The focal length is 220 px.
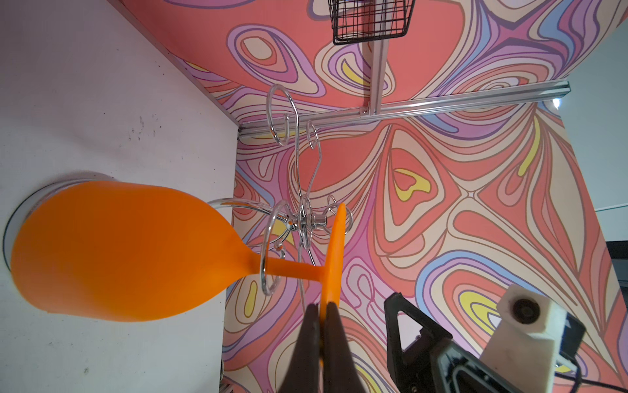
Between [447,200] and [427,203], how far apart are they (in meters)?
0.051

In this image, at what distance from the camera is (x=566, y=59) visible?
535 mm

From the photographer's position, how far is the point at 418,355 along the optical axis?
0.200 m

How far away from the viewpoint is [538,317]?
171 mm

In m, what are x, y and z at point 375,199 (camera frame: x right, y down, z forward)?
(0.175, 0.016, 0.641)

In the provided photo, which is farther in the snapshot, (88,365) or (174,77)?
(174,77)

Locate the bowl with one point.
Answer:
[118,251]

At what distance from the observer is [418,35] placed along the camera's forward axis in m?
0.477

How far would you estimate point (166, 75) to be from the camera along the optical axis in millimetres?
459

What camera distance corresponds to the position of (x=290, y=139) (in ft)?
2.473

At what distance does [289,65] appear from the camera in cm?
54.6

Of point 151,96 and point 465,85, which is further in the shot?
point 465,85

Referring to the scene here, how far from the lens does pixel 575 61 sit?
54.0 cm

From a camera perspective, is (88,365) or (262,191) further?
(262,191)

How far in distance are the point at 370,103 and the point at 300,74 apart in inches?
8.76

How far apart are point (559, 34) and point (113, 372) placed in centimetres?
103.1

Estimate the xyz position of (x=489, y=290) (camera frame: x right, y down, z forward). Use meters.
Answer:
(0.421, 0.220, 0.532)

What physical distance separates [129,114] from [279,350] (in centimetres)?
62.0
